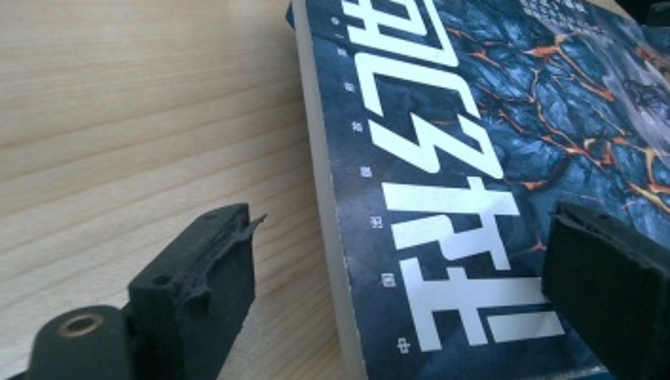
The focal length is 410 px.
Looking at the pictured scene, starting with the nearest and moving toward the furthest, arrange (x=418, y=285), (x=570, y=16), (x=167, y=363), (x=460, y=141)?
(x=167, y=363) < (x=418, y=285) < (x=460, y=141) < (x=570, y=16)

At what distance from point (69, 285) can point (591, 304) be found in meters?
0.126

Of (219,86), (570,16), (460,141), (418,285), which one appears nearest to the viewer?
(418,285)

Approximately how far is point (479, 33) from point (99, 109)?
5.49 inches

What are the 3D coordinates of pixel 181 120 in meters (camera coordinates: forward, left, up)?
(0.153, 0.056, 0.025)

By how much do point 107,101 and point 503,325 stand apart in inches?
5.63

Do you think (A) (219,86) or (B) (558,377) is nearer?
(B) (558,377)

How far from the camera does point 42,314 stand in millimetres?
108

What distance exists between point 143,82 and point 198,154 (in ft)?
0.117

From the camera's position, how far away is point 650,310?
0.202 feet

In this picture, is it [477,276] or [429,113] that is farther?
[429,113]

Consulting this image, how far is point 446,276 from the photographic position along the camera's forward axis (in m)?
0.090

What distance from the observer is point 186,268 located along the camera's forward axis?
67 millimetres

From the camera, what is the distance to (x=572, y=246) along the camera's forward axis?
78 mm

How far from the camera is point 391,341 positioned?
0.077 metres

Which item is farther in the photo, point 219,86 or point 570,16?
point 570,16

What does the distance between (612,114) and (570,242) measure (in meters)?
0.119

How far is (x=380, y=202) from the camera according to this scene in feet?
0.311

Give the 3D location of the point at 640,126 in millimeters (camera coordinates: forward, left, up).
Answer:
(171, -132, 27)

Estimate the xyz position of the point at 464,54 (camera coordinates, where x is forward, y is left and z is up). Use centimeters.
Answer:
(14.5, -4.6, 4.8)

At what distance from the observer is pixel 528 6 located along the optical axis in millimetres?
190

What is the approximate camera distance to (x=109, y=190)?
0.429 ft

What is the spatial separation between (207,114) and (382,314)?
11.1cm
